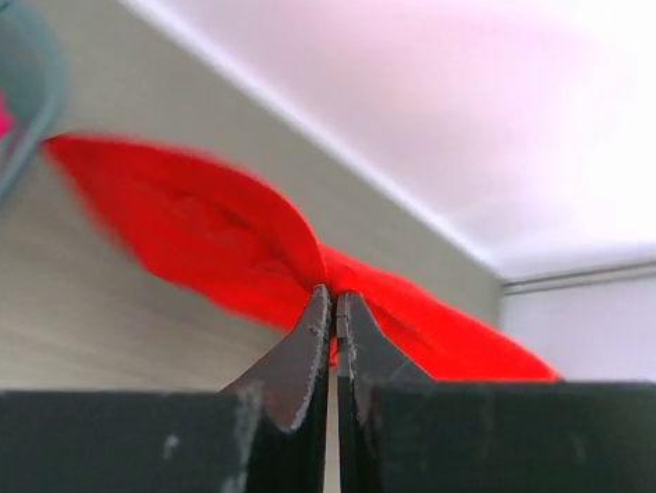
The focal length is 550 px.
Between point <506, 105> and point <25, 314>, the more distant from the lens is point <506, 105>.
Point <458, 67> lies at roughly 64.0 cm from the camera.
In this image, the depth of point <293, 171> is roughly 75.8 cm.
The camera is separated from point <458, 88> by 67.2 cm.
Relative to the camera, point <506, 262> sits at a depth of 109.0 cm.
The Euclidean distance from point <25, 314> to point <458, 88> measures 53.3 cm.
The range from the camera to point <566, 344> is 101.0 cm.
